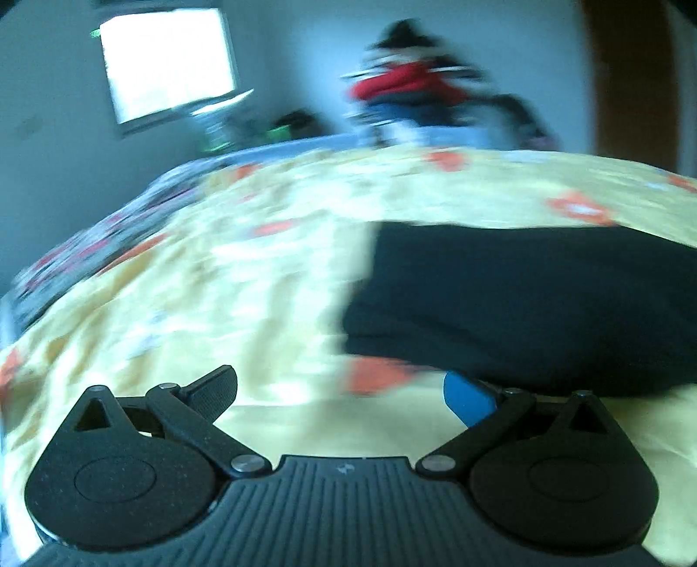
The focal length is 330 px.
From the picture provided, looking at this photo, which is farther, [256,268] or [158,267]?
[158,267]

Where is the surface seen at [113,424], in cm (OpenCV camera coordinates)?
(-5.9, 3.3, 6.3)

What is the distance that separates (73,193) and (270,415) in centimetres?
196.6

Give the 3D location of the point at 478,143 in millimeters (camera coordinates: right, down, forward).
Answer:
(434, -492, 924)

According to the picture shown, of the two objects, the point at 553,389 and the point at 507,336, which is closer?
the point at 553,389

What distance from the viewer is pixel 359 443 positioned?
162 millimetres

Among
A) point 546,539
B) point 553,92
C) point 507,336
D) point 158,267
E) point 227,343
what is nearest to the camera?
point 546,539

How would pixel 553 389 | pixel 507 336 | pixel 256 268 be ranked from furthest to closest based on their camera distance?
1. pixel 256 268
2. pixel 507 336
3. pixel 553 389

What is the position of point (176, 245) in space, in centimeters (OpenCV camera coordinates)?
(-25.8, -7.3, 44.6)

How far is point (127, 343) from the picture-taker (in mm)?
271

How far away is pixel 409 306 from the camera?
235mm

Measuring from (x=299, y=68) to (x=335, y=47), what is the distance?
40.5 cm

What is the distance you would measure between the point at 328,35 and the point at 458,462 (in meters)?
3.042

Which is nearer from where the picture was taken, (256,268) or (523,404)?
(523,404)

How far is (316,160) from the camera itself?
0.735 metres

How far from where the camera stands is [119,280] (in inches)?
15.22

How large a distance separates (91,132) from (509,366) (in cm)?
220.9

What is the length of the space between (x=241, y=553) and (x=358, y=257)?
30.3cm

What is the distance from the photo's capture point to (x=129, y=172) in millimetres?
1599

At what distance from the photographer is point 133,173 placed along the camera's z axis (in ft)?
5.337

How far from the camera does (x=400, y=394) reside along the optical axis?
18.5 centimetres

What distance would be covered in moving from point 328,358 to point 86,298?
38.6cm

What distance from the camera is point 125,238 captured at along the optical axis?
2.312ft
